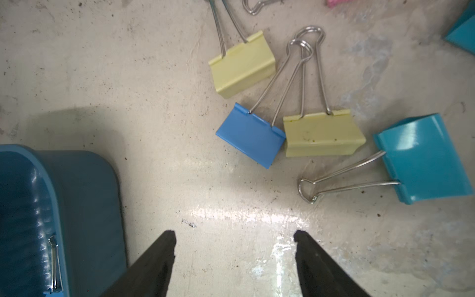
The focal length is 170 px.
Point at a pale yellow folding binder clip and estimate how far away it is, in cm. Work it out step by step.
Position in the image: (325, 133)
Edges: (316, 26), (326, 155)
Size in the image = sqrt((326 - 316)^2 + (155 - 26)^2) = 129 px
Physical size ≈ 9.9 cm
Depth = focal length * physical size / size in the image = 170 * 9.9 / 129 = 13.0 cm
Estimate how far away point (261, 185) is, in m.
0.16
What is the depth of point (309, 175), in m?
0.15
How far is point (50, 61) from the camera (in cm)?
21.0
